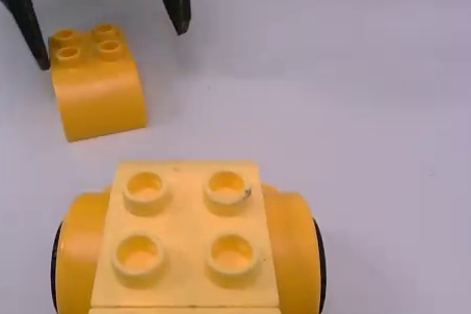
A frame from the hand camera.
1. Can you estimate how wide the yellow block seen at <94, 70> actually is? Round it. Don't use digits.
three centimetres
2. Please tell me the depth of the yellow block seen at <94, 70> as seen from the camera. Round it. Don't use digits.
fifteen centimetres
